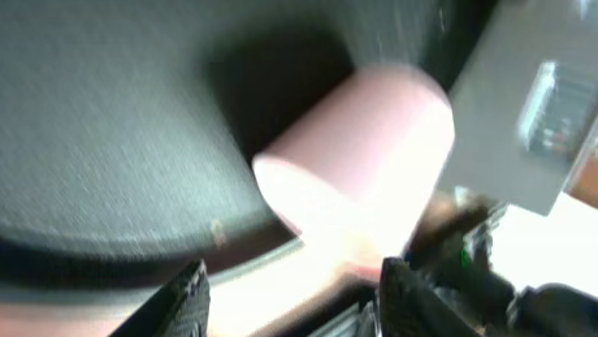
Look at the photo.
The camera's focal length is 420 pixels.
Along the line the hand is pointing, how far ahead of the fingertips does the pink cup lie? Use inches. Roughly is fine. -> Roughly 3 inches ahead of the tips.
Is the pink cup to the gripper's left or to its right? -> right
